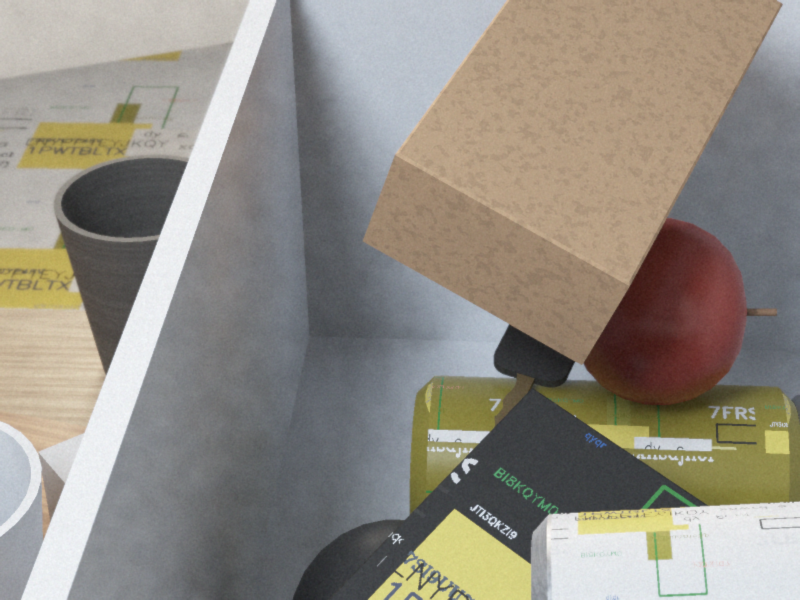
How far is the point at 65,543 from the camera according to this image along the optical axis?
0.37 m

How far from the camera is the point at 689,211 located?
0.68 metres

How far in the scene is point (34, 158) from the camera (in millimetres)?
2714

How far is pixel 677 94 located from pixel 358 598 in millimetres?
186

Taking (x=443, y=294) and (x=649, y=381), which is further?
(x=443, y=294)

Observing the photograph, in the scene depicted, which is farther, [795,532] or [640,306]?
[640,306]

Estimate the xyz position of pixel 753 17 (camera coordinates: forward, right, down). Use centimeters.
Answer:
(55.4, 11.5, -9.2)

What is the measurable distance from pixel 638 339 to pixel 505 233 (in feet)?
0.25

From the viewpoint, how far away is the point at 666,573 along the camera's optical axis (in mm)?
380

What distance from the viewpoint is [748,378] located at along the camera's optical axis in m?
0.69

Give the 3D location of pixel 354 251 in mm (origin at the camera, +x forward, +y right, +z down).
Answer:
(699, -19, -20)

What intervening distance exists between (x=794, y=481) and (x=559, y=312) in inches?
4.62

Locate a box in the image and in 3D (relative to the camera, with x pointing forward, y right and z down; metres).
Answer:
[563, 154], at (0.498, 0.048, -0.043)

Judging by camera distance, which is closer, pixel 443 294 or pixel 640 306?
pixel 640 306

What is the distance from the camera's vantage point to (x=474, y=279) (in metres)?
0.50

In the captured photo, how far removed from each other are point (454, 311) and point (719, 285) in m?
0.19

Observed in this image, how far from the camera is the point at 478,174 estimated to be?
0.48 metres

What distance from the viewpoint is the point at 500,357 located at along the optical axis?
58.6 cm
